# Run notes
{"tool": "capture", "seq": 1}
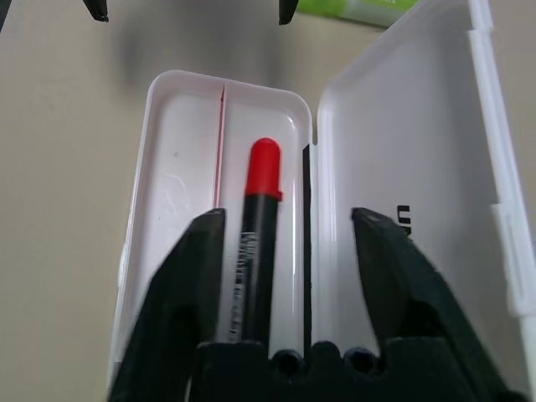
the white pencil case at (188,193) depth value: 161 millimetres
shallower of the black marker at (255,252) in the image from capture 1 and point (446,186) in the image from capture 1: Point (446,186) in the image from capture 1
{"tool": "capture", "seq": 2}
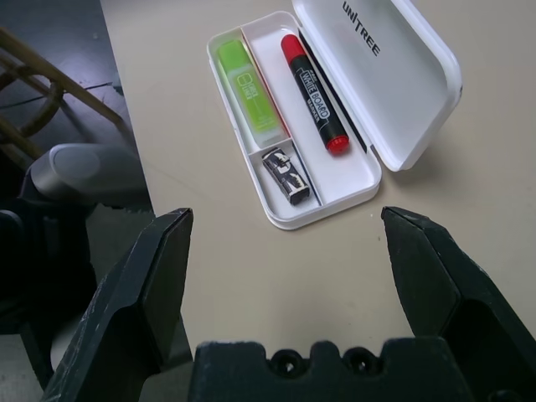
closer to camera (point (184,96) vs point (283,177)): Point (283,177)
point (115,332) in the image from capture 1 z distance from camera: 137 millimetres
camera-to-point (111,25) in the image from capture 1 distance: 181 millimetres
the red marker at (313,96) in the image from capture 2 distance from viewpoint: 257 millimetres
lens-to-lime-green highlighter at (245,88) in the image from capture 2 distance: 276 millimetres
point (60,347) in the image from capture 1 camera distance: 133 millimetres
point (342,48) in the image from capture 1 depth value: 212 millimetres
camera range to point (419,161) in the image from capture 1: 113 millimetres
